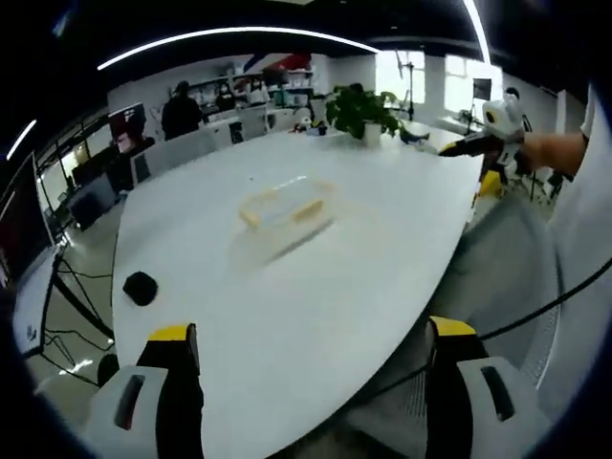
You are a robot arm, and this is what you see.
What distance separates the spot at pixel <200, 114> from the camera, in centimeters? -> Roughly 178.1cm.
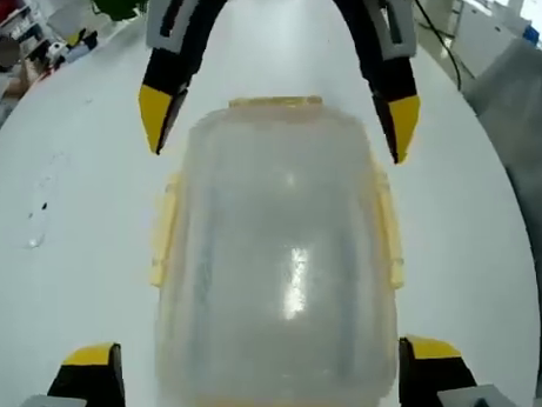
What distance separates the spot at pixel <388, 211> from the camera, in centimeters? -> Roughly 19.1cm.
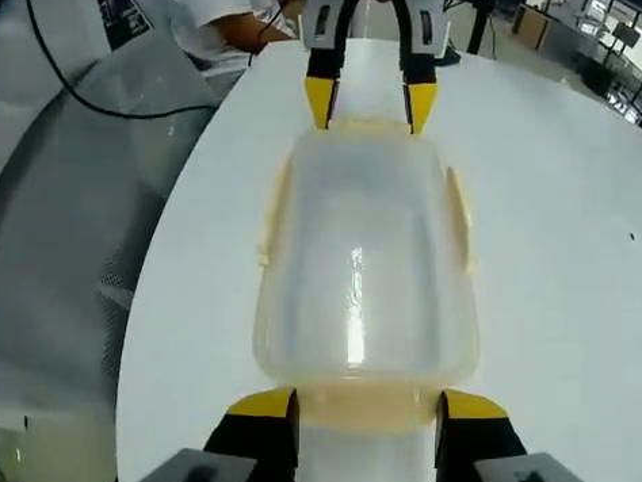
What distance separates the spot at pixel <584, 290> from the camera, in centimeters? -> Roughly 18.9cm.
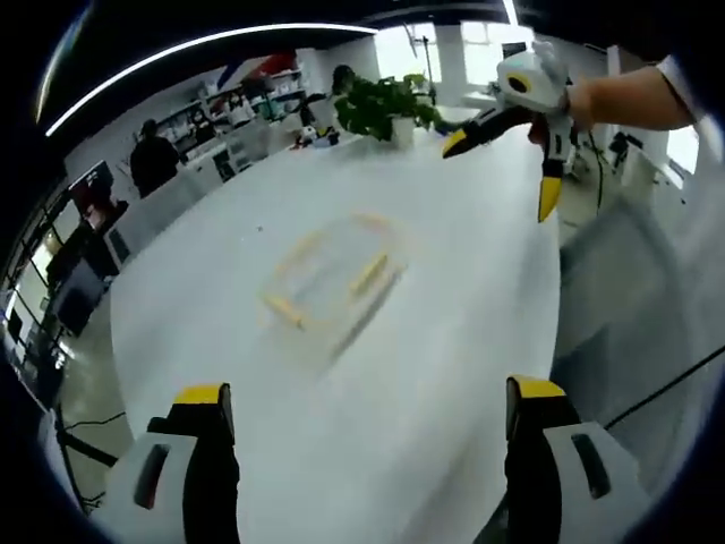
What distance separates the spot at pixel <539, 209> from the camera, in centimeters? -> Roughly 19.1cm.
